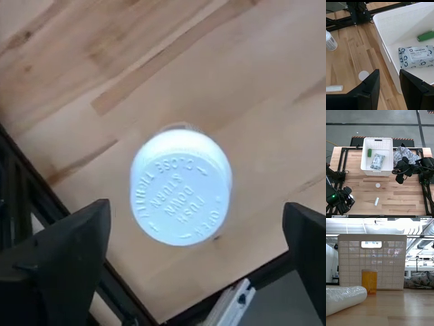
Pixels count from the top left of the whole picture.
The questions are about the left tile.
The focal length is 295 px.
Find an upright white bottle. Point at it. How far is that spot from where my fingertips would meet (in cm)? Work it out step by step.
Where the fingertips would meet: at (201, 217), depth: about 11.0 cm
Upright white bottle: at (180, 199), depth: about 14.9 cm
Ahead = object depth - fingertip depth = 14.9 - 11.0 = 3.9 cm
Right of the fingertips: about -0.7 cm
Down from the fingertips: about -0.2 cm
Total distance = sqrt(ahead^2 + right^2 + down^2) = sqrt(3.9^2 + (-0.7)^2 + (-0.2)^2) = 4.0 cm
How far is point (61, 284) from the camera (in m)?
0.070
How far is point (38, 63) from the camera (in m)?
0.266
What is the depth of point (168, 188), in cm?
14.8
